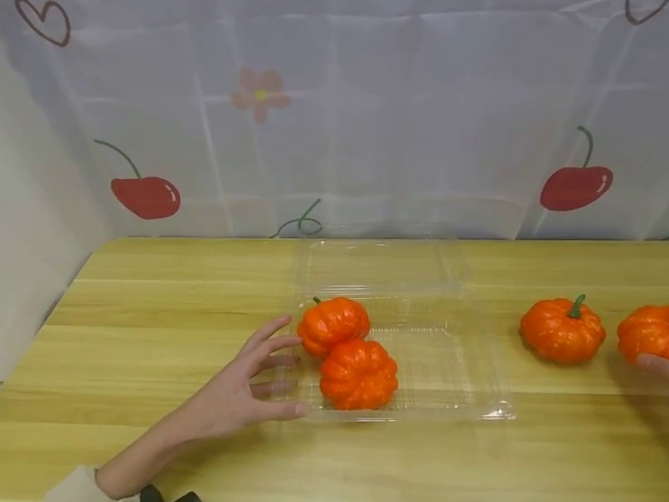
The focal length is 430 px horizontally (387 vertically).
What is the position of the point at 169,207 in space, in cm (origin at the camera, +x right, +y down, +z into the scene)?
(-24.9, -7.3, 65.1)

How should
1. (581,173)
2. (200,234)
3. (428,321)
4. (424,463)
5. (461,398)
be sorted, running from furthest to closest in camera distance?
(200,234), (581,173), (428,321), (461,398), (424,463)

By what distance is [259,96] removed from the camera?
0.523 m

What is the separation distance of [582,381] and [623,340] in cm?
6.8

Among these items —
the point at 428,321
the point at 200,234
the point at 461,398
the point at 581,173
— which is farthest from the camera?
the point at 200,234

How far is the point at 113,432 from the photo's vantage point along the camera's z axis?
1.420 feet

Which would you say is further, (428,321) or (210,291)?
(210,291)

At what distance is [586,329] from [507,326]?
8.6 centimetres

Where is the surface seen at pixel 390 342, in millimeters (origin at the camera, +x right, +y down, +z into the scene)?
(67, 122, 509)

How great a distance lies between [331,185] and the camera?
620mm

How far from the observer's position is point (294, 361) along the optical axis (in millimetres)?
470

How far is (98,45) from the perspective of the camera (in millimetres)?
483

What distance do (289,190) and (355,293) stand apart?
0.627 ft

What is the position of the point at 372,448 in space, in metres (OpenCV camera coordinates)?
(0.039, 0.221, 0.421)

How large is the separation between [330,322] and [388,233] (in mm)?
258

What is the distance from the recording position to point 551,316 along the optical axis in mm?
479

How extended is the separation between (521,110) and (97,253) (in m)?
0.630

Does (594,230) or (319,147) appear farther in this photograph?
(594,230)

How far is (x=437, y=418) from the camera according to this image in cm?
44.0

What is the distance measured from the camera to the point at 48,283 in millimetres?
575

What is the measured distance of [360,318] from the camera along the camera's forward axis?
0.463 metres

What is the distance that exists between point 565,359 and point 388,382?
0.200 meters

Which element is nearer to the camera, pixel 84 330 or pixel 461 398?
pixel 461 398
